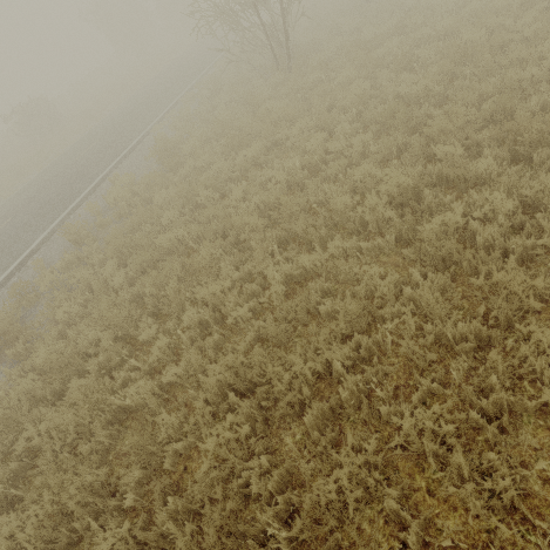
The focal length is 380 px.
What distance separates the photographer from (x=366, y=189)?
6.39 metres

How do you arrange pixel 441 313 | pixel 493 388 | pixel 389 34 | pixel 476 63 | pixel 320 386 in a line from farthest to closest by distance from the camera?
pixel 389 34, pixel 476 63, pixel 320 386, pixel 441 313, pixel 493 388

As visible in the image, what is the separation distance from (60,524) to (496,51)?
10759 millimetres

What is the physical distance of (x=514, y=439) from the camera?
3477 mm

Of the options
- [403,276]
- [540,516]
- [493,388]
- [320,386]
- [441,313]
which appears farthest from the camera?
[403,276]

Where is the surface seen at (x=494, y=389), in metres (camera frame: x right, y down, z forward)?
(2.05, 1.06, 3.61)

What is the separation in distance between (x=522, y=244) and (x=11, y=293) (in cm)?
989

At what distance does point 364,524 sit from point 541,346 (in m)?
2.34

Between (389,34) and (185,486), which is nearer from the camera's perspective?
(185,486)

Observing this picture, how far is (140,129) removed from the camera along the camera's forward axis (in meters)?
16.1

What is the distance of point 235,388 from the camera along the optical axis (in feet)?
16.4

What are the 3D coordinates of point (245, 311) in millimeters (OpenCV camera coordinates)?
(-428, 504, 5491)

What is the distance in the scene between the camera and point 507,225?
457 cm

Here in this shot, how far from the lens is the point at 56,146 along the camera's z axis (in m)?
22.0

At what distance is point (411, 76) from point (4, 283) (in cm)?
1190

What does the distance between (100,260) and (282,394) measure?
20.9 ft

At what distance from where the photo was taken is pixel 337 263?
5354 millimetres

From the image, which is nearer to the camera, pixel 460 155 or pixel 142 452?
pixel 142 452

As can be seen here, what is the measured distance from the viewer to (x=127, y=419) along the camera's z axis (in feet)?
18.1

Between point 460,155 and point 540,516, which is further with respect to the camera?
point 460,155

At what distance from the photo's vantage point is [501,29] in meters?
8.34

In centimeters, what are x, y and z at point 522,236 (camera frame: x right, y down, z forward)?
(301, -49, 456)
